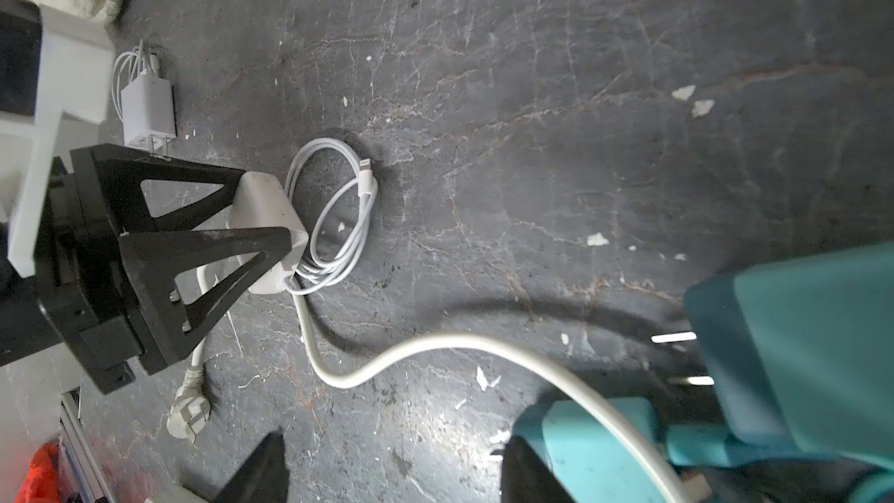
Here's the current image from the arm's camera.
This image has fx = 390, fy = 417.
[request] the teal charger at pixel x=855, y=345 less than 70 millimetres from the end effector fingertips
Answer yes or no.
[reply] No.
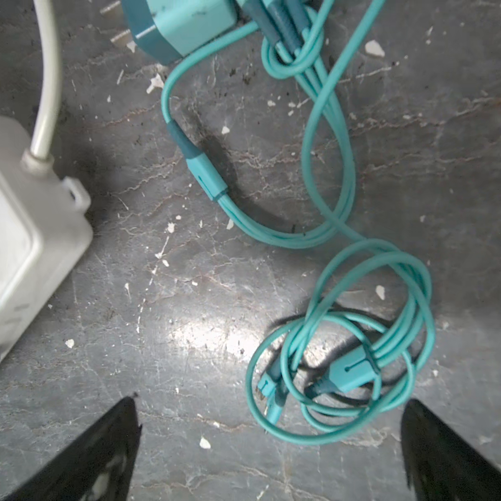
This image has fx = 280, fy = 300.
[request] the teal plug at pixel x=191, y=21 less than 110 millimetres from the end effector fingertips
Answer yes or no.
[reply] No.
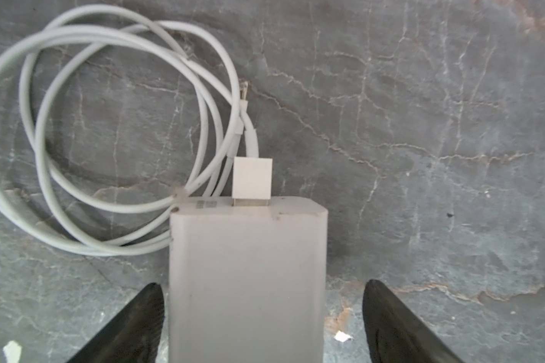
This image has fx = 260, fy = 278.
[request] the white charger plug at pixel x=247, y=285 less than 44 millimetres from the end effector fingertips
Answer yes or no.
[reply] Yes.
